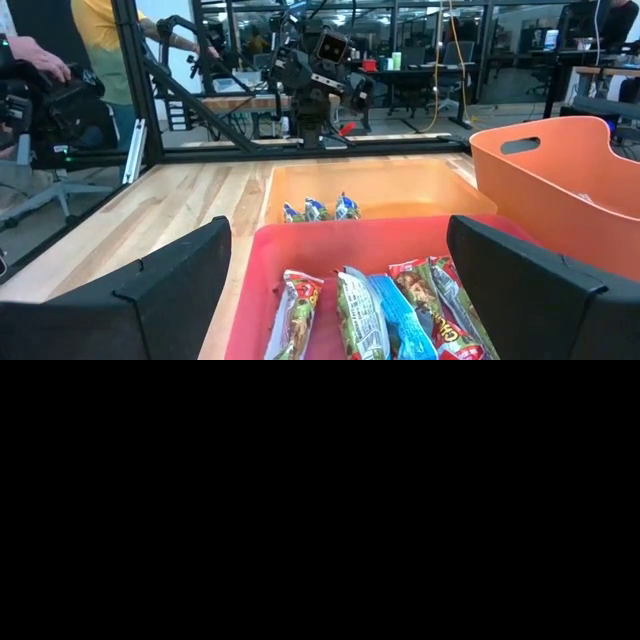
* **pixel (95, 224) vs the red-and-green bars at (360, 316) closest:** red-and-green bars at (360, 316)
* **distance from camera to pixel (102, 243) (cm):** 43.6
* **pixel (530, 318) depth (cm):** 7.3
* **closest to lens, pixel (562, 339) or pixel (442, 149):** pixel (562, 339)
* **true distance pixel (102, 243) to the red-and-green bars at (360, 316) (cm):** 37.1
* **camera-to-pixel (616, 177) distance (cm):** 40.7
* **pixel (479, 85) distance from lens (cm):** 397.7
